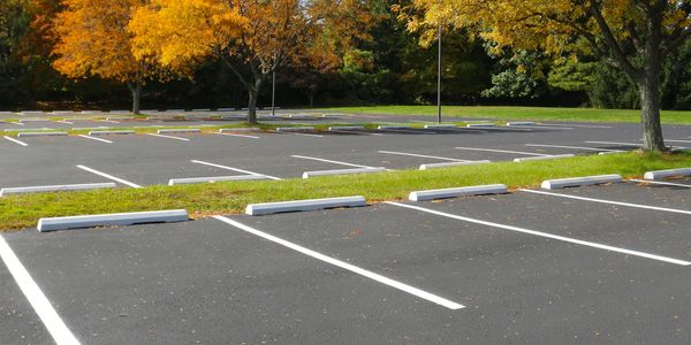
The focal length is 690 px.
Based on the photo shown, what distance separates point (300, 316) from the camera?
4.87 metres

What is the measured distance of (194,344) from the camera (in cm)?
432

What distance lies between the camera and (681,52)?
130ft

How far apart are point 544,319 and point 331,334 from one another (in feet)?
4.99

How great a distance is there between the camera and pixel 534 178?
38.8 feet

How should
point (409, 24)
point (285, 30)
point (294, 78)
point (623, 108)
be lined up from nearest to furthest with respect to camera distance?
point (409, 24), point (285, 30), point (623, 108), point (294, 78)

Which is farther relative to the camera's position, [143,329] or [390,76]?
[390,76]

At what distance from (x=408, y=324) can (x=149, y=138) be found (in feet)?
57.5

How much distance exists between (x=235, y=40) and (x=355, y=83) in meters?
27.5

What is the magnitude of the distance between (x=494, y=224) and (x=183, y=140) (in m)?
13.7

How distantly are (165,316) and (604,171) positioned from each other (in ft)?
33.1

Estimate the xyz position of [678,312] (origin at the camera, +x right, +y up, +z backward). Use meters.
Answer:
(2.42, -1.02, -5.00)

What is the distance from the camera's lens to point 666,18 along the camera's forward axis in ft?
48.2

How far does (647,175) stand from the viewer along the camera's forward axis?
12258 mm

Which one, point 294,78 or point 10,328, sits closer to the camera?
point 10,328

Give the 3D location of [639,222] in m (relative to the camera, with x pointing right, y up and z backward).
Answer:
(3.59, -0.61, -8.39)

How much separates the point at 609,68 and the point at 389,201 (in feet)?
123

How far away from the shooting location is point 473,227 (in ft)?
26.5

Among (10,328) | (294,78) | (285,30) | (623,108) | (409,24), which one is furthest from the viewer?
(294,78)

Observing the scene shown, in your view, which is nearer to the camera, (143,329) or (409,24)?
(143,329)

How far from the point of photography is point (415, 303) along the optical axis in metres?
5.23

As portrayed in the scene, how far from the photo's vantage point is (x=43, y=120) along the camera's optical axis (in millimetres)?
30344

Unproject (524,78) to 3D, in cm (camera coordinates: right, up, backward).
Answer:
(1286, 674, -4944)
